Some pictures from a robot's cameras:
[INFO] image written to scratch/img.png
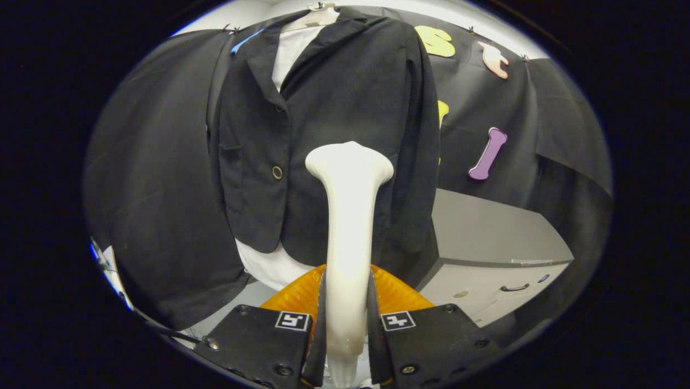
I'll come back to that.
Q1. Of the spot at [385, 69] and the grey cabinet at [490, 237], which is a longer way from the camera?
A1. Given the spot at [385, 69] and the grey cabinet at [490, 237], the farther one from the lens is the grey cabinet at [490, 237].

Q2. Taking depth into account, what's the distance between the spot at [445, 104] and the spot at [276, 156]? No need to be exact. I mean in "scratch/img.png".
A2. A string stretched from the spot at [445, 104] to the spot at [276, 156] would measure 663 millimetres.

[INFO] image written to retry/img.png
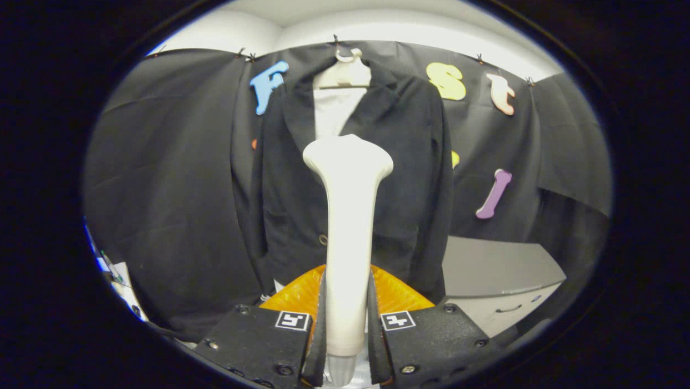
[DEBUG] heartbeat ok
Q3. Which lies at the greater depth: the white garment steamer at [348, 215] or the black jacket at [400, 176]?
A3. As for the white garment steamer at [348, 215] and the black jacket at [400, 176], the farther away is the black jacket.

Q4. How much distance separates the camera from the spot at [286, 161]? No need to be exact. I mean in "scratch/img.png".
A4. The z-distance from the camera to the spot at [286, 161] is 271 millimetres.

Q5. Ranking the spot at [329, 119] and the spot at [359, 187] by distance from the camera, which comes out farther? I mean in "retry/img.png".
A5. Of the spot at [329, 119] and the spot at [359, 187], the more distant from the viewpoint is the spot at [329, 119].

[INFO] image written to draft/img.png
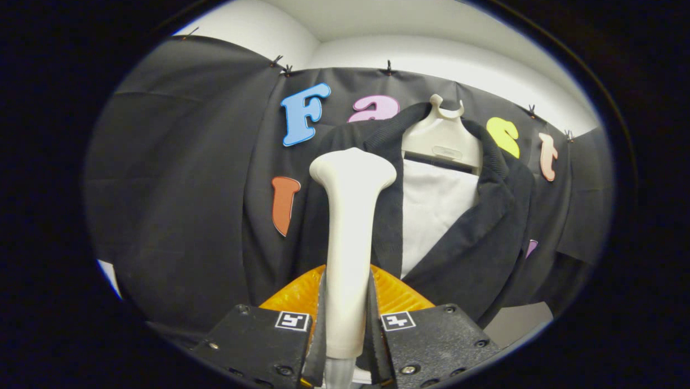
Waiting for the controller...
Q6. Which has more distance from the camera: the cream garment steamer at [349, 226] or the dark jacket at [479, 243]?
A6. Of the pair the dark jacket at [479, 243] and the cream garment steamer at [349, 226], the one farther out is the dark jacket.

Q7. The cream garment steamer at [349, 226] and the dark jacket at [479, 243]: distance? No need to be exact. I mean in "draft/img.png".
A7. The Euclidean distance from the cream garment steamer at [349, 226] to the dark jacket at [479, 243] measures 193 millimetres.

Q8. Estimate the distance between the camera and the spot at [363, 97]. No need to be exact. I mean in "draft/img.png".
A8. The distance between the lens and the spot at [363, 97] is 705 millimetres.

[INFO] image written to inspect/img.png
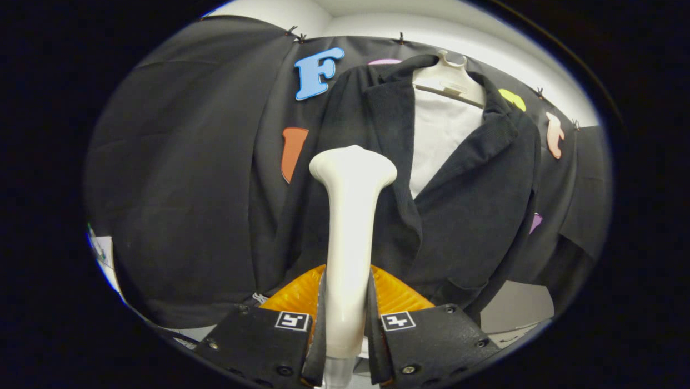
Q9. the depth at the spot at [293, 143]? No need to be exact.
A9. From where the picture was taken, the spot at [293, 143] is about 751 millimetres away.

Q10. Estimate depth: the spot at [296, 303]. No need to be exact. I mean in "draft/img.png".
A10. The spot at [296, 303] appears at a camera distance of 80 millimetres.

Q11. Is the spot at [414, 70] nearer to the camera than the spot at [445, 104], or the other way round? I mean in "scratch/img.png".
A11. Measured from the camera, the closer of the spot at [445, 104] and the spot at [414, 70] is the spot at [414, 70].

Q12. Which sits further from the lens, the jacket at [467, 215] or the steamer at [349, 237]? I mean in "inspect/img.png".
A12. Between the steamer at [349, 237] and the jacket at [467, 215], the object deeper in the scene is the jacket.

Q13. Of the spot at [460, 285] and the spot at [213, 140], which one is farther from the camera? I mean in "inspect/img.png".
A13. For the spot at [213, 140] versus the spot at [460, 285], the deeper object is the spot at [213, 140].

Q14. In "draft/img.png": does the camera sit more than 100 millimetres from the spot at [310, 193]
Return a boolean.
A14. True

